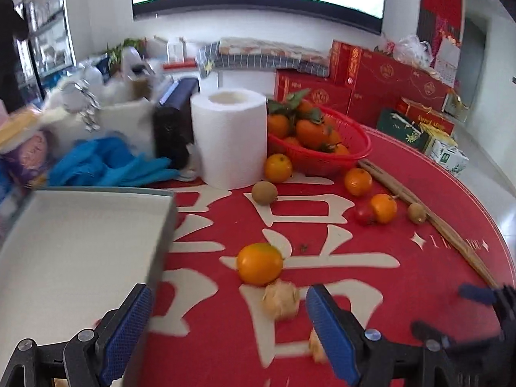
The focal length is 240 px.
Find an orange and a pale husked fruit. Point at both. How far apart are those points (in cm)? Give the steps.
Orange: pixel (259, 263), depth ≈ 17.7 cm
Pale husked fruit: pixel (279, 301), depth ≈ 15.9 cm
Offset in the image plane ≈ 2.8 cm
Depth offset = 17.7 − 15.9 = 1.8 cm
Straight-line distance = √(offset in the image plane² + depth offset²) = √(2.8² + 1.8²) = 3.3 cm
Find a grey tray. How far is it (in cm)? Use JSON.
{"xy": [55, 255], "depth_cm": 20.5}
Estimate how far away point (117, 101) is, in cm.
22.5
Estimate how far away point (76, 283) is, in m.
0.186
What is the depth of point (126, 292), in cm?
18.5
